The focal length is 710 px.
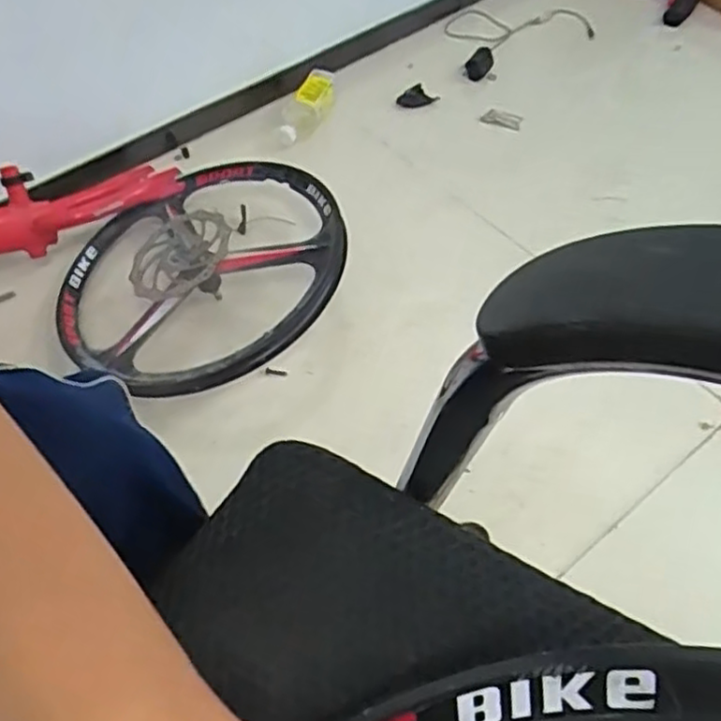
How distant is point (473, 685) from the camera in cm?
27.7

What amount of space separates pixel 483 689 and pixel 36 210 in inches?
36.77

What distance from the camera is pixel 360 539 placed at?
0.346m

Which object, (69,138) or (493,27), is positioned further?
(493,27)

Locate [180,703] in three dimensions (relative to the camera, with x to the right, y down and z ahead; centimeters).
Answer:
(-5.3, 10.0, 20.6)

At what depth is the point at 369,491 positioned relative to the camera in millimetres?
369

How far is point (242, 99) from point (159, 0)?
305 mm

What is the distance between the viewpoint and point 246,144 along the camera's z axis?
1222 millimetres

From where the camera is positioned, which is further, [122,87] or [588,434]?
[122,87]

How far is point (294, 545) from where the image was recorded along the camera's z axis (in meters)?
0.345

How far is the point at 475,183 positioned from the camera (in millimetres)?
1359

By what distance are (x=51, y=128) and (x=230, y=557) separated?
879 mm

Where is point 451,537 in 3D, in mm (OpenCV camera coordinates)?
(46, 88, 352)

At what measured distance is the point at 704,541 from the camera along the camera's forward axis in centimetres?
83.9

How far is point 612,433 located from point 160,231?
68.9cm

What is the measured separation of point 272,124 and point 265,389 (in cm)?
48.9

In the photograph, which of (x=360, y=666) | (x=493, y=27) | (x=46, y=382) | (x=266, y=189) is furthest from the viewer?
(x=493, y=27)

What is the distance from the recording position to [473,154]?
1.325m

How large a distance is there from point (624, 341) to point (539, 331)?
0.026m

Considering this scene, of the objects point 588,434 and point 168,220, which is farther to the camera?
point 168,220

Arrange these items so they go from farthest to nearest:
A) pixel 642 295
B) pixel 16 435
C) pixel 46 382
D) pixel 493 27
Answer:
pixel 493 27
pixel 46 382
pixel 16 435
pixel 642 295

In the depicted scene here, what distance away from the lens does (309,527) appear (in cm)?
35.1

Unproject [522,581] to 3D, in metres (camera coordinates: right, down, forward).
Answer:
(0.079, 0.107, 0.341)
